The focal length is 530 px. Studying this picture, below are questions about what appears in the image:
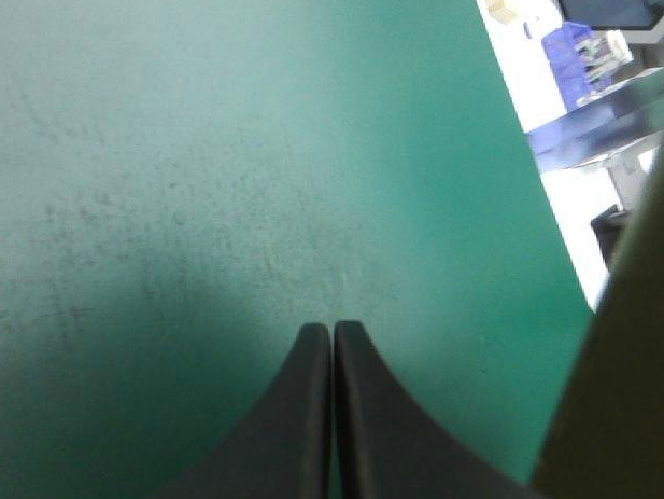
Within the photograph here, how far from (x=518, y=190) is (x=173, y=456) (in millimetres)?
598

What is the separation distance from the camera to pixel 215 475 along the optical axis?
2.58 inches

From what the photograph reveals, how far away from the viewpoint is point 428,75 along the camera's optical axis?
2.197ft

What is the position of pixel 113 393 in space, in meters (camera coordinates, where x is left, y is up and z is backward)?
(0.125, -0.083, -0.312)

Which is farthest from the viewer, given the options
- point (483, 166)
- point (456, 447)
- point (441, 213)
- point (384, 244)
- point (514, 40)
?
point (514, 40)

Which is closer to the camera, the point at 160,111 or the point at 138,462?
the point at 138,462

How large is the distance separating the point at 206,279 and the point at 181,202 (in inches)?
2.27

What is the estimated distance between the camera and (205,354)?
0.36 metres

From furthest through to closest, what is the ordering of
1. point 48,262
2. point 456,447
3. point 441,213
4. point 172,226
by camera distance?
point 441,213 → point 172,226 → point 48,262 → point 456,447

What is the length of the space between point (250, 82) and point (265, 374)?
9.50 inches

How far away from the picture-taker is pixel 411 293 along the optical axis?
0.53 m

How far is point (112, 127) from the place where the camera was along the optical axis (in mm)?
351

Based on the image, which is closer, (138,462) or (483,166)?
(138,462)

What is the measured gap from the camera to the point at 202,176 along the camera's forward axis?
39.2 centimetres

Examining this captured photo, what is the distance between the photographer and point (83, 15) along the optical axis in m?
0.36

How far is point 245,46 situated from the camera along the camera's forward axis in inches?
17.95

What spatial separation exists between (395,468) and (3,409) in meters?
0.28

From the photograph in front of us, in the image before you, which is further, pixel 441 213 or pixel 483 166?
pixel 483 166

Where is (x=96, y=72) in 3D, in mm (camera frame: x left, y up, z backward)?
(158, 119, -353)

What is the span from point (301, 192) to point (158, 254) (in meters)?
0.15

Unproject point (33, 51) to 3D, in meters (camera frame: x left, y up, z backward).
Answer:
(0.186, 0.124, -0.328)

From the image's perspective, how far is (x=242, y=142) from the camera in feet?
1.40

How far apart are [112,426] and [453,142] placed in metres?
0.51
